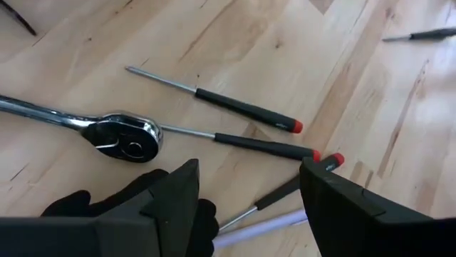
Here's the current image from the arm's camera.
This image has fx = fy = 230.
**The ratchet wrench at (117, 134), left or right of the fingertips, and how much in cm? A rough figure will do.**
Left: 9 centimeters

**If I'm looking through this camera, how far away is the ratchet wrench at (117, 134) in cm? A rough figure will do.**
16 centimeters

